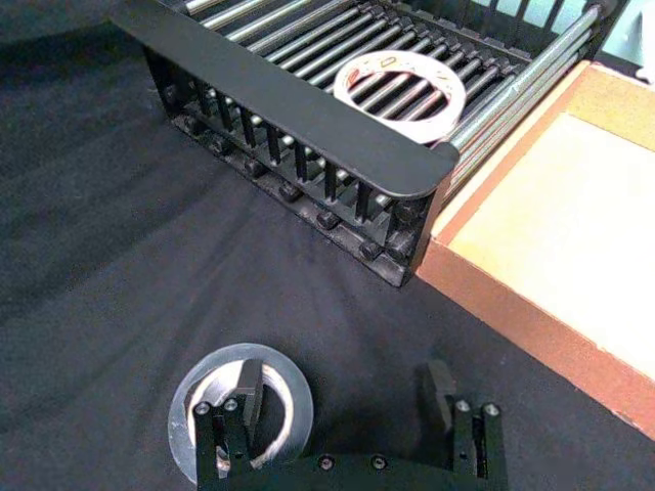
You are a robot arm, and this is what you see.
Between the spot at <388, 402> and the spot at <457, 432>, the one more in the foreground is the spot at <457, 432>.
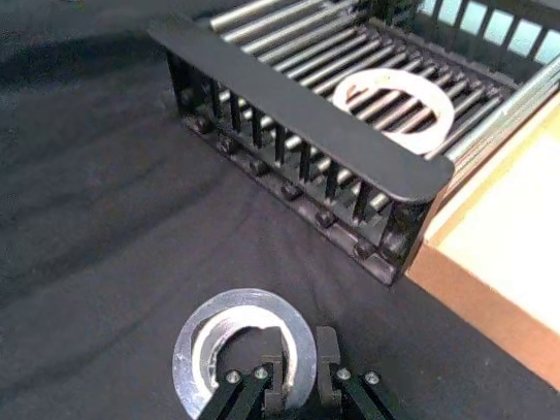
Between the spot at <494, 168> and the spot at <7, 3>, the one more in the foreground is the spot at <494, 168>.
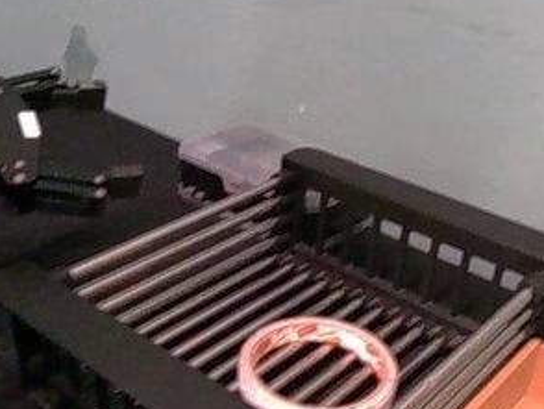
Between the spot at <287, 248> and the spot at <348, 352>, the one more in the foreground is the spot at <348, 352>.
